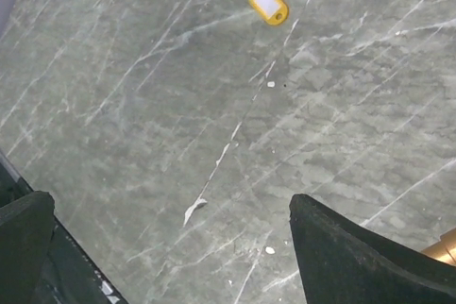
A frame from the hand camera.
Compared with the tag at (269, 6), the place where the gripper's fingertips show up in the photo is lower.
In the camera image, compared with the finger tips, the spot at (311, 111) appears higher.
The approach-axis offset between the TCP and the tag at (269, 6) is 26.1 cm.
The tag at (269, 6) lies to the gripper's right.
